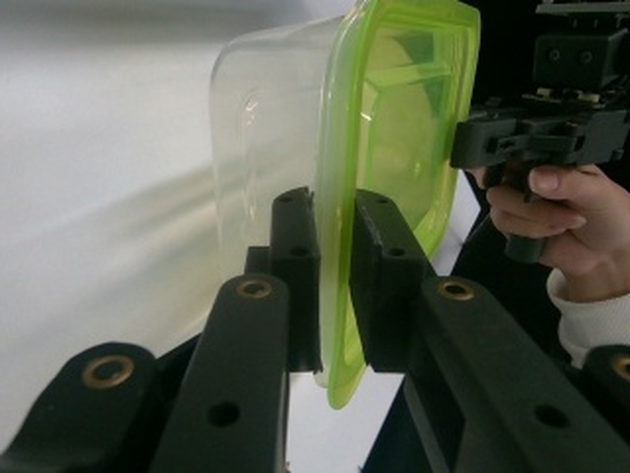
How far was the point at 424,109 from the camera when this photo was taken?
191 mm

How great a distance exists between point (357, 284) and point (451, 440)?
4.0 cm

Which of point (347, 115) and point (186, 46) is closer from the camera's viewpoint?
point (347, 115)

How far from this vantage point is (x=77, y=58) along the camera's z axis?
6.31 inches

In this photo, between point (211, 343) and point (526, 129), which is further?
point (526, 129)

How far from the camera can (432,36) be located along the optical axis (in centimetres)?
18.2

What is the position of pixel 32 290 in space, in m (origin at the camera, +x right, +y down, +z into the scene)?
(-0.085, 0.016, 0.125)

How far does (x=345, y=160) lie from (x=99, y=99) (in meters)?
0.115

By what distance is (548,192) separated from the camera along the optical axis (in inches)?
9.85

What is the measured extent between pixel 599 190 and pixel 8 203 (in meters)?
0.298

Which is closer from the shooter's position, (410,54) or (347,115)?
(347,115)

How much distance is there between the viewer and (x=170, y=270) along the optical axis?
165 mm

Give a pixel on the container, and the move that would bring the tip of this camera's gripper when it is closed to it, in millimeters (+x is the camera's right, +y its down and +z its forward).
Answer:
[396,109], offset (33, -48, 71)

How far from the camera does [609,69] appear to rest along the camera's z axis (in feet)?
0.837

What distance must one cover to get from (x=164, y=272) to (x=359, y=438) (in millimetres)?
137

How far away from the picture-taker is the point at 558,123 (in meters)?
0.238

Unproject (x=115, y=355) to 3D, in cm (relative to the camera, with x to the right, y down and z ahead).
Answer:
(-2.9, 1.7, 6.0)

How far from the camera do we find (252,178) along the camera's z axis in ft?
0.523
